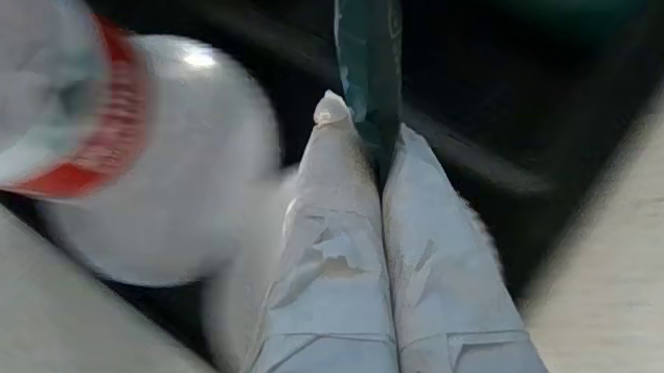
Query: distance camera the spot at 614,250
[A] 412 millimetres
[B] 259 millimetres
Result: B
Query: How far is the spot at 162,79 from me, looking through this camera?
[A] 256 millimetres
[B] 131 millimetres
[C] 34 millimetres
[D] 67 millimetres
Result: A
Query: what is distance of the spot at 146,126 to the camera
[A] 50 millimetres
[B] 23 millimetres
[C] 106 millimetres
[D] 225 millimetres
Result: D
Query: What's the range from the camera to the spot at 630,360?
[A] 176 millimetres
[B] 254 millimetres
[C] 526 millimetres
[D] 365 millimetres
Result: B
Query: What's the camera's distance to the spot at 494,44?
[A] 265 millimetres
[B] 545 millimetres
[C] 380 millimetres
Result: A
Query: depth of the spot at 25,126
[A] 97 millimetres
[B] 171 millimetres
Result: B
